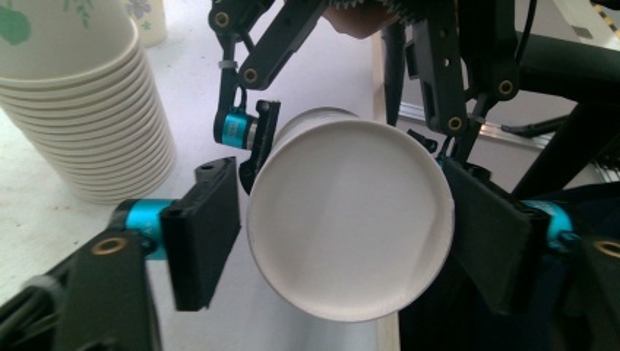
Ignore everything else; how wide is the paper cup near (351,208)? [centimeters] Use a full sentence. The breadth of the paper cup near (351,208) is about 5.0 centimeters.
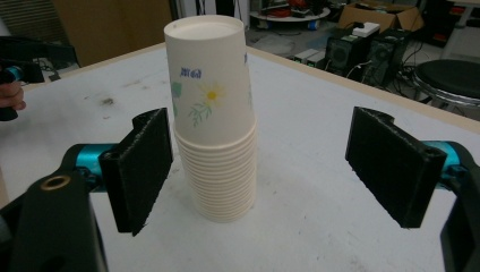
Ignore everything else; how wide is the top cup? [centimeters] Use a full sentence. The breadth of the top cup is about 5.4 centimeters.
